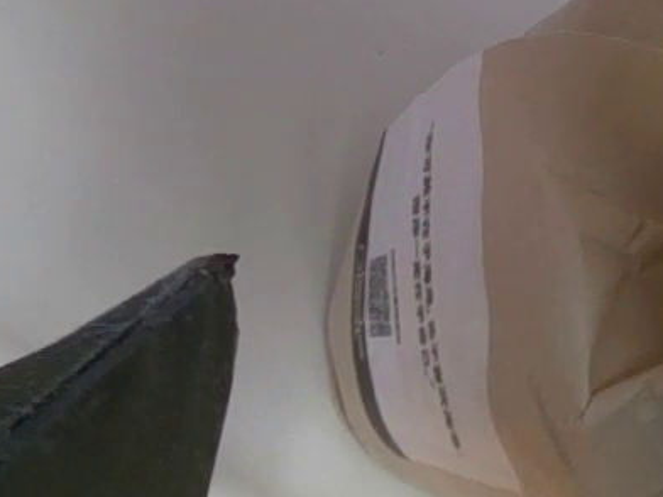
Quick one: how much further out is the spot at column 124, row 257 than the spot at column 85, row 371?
Approx. 121 mm
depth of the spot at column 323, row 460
Approx. 232 mm
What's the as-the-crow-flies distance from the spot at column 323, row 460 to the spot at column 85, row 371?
Approx. 129 mm
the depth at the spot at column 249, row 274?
Approx. 239 mm
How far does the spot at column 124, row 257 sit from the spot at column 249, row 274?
Approx. 26 mm
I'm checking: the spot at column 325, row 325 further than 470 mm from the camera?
No
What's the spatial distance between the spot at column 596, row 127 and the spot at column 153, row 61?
Approx. 128 mm
